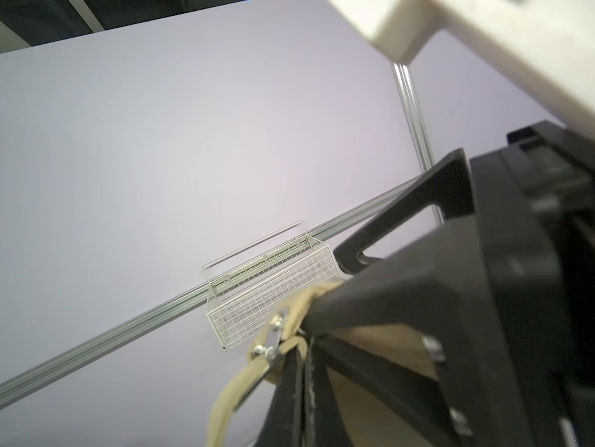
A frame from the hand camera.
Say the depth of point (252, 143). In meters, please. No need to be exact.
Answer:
It's about 0.61m away.
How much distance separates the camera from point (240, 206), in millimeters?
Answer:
I'd say 615mm.
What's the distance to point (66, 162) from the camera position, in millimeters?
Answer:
I'd estimate 518mm.
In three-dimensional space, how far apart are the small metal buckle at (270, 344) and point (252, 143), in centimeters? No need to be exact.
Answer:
Estimated: 58cm.
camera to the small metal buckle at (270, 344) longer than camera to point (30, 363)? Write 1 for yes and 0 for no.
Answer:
0
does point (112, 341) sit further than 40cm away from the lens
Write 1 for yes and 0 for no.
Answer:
1
